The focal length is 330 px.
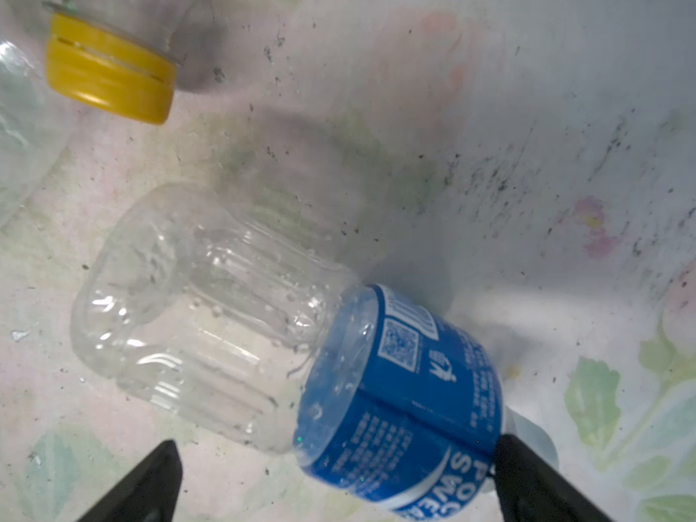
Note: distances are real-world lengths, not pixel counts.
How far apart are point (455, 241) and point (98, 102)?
131mm

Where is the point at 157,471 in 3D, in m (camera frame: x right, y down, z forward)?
(-0.047, 0.048, 0.079)

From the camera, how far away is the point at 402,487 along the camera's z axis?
9.4cm

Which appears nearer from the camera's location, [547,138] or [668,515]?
[547,138]

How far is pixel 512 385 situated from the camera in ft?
0.542

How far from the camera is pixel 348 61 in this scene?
125 mm

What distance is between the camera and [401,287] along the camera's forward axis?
0.149m

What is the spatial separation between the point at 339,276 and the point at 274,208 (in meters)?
0.039

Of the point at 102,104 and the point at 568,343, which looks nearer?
the point at 102,104

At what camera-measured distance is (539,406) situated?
6.67 inches

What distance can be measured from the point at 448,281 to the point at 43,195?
170mm

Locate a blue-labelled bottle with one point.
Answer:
[312,354]

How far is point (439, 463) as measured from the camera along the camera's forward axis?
0.304ft

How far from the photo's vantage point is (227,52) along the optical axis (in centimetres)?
12.1

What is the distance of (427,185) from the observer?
13.9 cm

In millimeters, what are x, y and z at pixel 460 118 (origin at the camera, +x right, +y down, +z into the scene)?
(44, -52, 133)

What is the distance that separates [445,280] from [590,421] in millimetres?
107

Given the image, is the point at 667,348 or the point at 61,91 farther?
the point at 667,348
